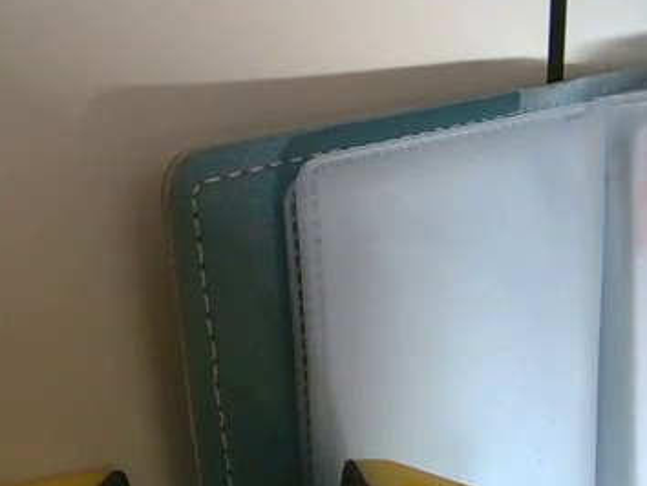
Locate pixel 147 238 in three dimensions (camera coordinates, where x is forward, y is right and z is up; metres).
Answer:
(0.086, -0.022, 0.001)

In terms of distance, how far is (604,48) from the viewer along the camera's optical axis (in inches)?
5.10

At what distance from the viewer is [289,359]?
0.09 m

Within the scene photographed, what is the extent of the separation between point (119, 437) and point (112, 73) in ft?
0.15

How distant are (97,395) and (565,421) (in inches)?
3.13

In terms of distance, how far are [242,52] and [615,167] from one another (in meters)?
0.07

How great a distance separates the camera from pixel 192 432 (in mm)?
87

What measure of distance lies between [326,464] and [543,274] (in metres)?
0.05

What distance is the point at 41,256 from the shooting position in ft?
0.26

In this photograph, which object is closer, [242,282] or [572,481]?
[242,282]

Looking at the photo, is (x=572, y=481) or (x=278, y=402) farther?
(x=572, y=481)

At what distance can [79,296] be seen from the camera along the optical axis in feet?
0.27

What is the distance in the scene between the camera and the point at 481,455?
0.12 meters

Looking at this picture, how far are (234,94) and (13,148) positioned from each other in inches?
1.12

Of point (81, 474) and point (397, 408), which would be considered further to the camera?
point (397, 408)

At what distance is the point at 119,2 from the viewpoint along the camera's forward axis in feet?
0.26

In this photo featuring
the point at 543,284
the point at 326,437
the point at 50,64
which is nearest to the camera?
the point at 50,64

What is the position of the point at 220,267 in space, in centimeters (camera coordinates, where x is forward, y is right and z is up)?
(8.4, -1.2, -0.3)

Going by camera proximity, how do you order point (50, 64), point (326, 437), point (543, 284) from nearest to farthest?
point (50, 64) → point (326, 437) → point (543, 284)

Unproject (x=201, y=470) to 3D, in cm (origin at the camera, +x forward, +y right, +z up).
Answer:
(8.7, -1.5, -2.7)

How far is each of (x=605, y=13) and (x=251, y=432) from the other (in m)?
0.09

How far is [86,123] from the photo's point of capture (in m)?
0.08

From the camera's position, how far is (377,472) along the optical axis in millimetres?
86
